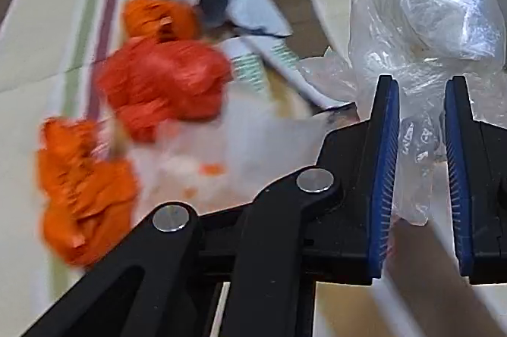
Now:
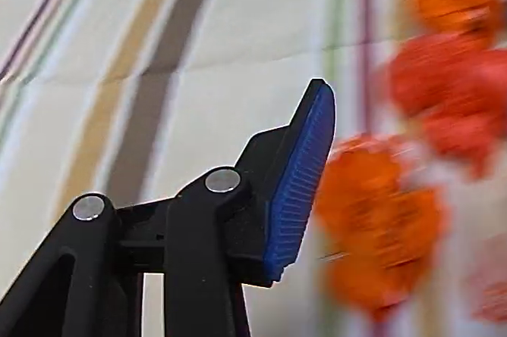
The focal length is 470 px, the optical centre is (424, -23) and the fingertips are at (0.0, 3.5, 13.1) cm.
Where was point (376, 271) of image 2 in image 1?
[69, 220]
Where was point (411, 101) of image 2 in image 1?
[112, 96]
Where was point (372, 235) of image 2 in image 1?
[63, 191]
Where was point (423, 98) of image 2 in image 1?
[118, 92]
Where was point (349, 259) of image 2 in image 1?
[51, 211]
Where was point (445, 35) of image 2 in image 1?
[133, 38]
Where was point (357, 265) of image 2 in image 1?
[55, 215]
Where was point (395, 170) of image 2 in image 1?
[87, 144]
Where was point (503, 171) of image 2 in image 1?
[175, 144]
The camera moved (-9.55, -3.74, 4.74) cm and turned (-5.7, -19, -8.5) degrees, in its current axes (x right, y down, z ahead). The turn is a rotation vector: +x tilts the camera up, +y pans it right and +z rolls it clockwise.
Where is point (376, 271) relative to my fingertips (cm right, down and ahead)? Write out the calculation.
Match in image 1: (69, 220)
Lens distortion: too large to triangulate
Depth: about 14.3 cm
Right of the camera: about -1.7 cm
Down from the camera: about 10.5 cm
Offset = (right, down, depth) - fingertips = (-1.7, 10.5, 14.3) - (0.0, 3.5, 13.1) = (-1.7, 7.0, 1.2) cm
Is that point where the fingertips would close? no
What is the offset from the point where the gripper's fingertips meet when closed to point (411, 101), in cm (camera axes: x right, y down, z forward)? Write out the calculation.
Match in image 1: (112, 96)
Lens distortion: too large to triangulate
Depth: about 22.2 cm
Right of the camera = (x - centre x) * depth / focal length = (411 - 424) * 22.2 / 470 = -0.6 cm
Down from the camera = (y - centre y) * depth / focal length = (101 - (-23)) * 22.2 / 470 = 5.9 cm
Offset = (right, down, depth) - fingertips = (-0.6, 5.9, 22.2) - (0.0, 3.5, 13.1) = (-0.6, 2.4, 9.1) cm
Is that point where the fingertips would close? no
